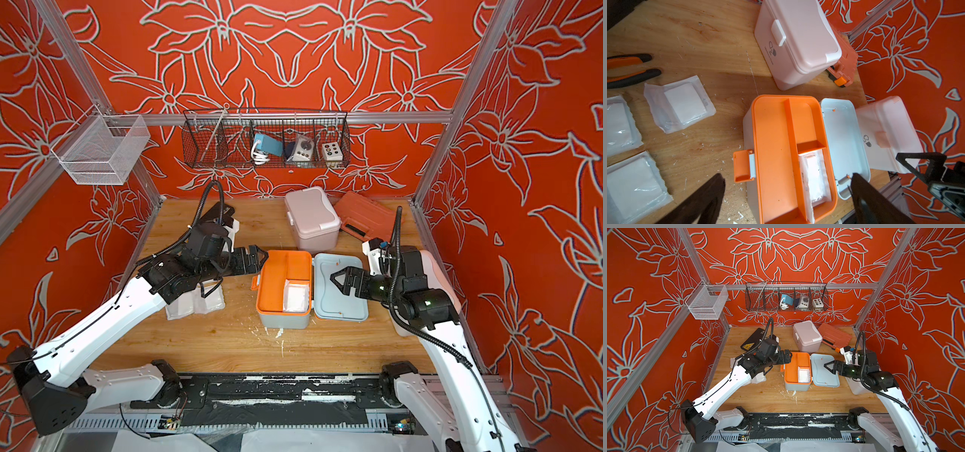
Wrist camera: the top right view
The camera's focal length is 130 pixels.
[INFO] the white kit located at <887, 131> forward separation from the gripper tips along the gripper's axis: 9.7 in.
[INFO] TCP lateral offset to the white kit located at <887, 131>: 11.9 in to the right.
